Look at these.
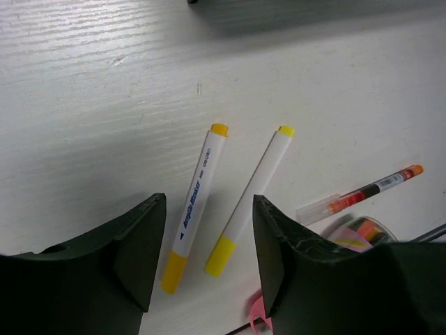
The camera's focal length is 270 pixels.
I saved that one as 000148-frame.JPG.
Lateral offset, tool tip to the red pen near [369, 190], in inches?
5.5 inches right

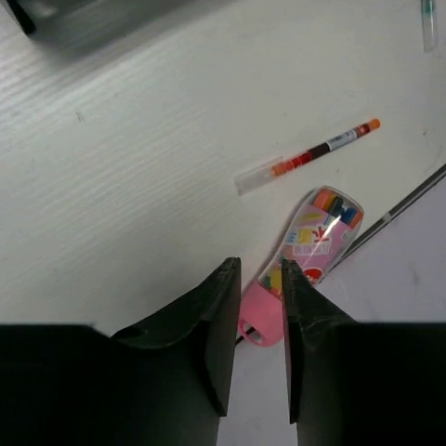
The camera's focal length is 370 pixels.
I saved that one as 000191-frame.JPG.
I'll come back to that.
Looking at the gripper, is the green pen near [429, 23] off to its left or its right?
right

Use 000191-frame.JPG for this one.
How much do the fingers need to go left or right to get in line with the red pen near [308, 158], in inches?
1.3 inches right

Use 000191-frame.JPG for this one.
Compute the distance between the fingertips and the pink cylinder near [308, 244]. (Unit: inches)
5.0 inches

